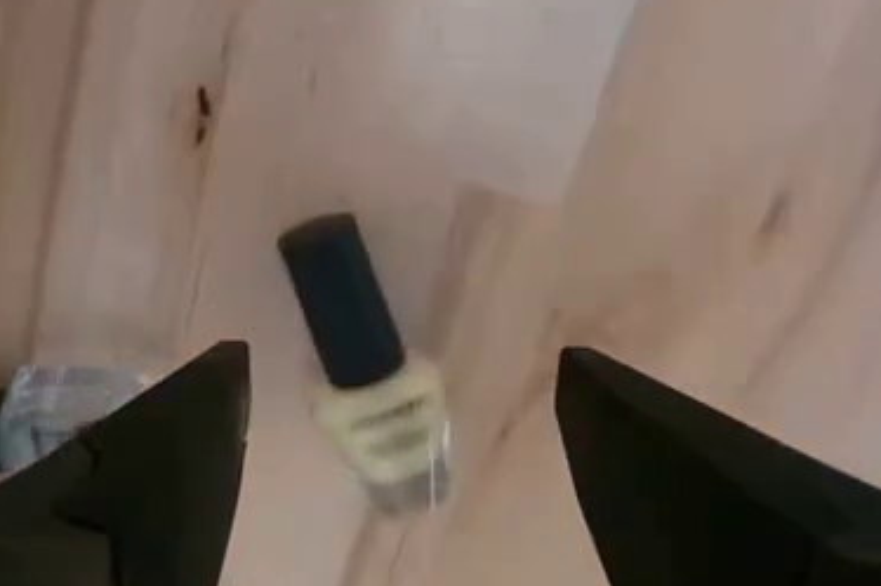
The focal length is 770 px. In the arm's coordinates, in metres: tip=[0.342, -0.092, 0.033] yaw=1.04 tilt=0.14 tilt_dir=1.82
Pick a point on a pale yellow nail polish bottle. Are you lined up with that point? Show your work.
Pale yellow nail polish bottle: pixel (368, 373)
Where the gripper would land: (365, 291)
Error right in the image ~ 0.000 m
Error up in the image ~ -0.016 m
Image right, in the arm's axes = (cos(yaw), sin(yaw)) = (cos(1.04), sin(1.04)) = (0.506, 0.862)
Image up, in the arm's axes = (-sin(yaw), cos(yaw)) = (-0.862, 0.506)
Move = error right * image right + error up * image up = 0.000 * (0.506, 0.862) + (-0.016) * (-0.862, 0.506) = (0.014, -0.008) m
Target = tip + move = (0.342, -0.092) + (0.014, -0.008) = (0.356, -0.100) m
Length of the move = sqrt(0.014**2 + (-0.008)**2) = 0.016 m
Lined up (within 0.02 m)? 0.016 < 0.02, so yes
